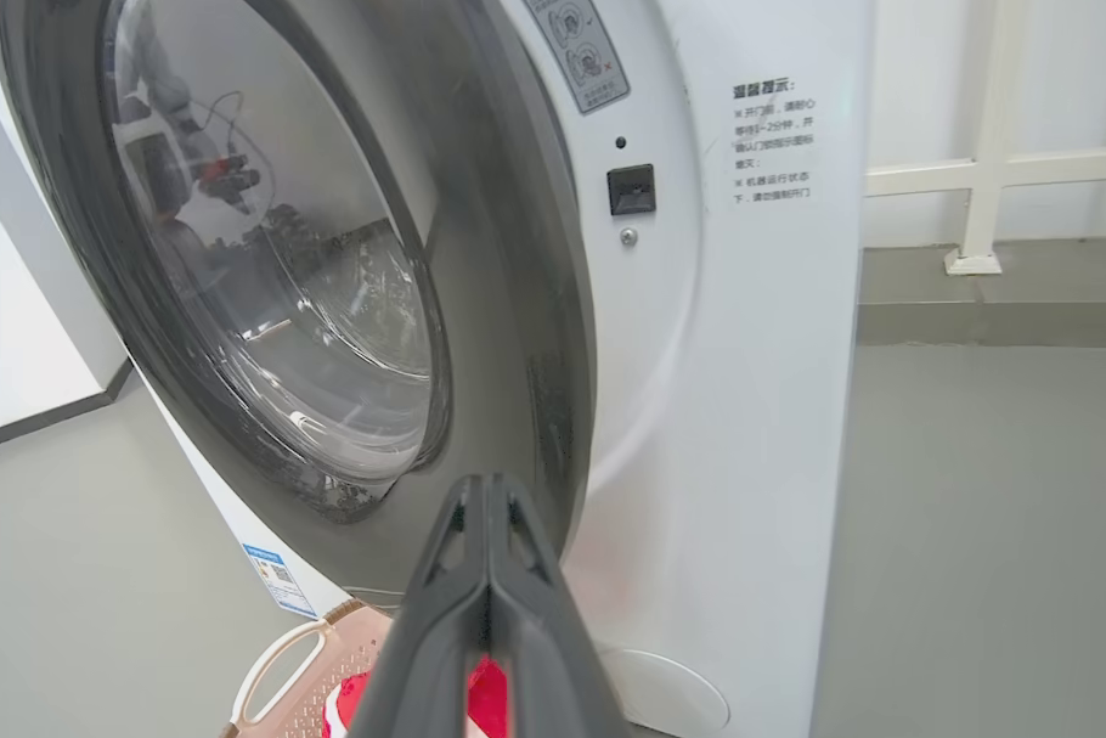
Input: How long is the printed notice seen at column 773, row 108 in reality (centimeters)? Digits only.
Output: 4.9
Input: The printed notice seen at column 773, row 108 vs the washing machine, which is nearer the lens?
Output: printed notice
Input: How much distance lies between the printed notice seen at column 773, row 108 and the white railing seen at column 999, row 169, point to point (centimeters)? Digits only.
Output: 105.9
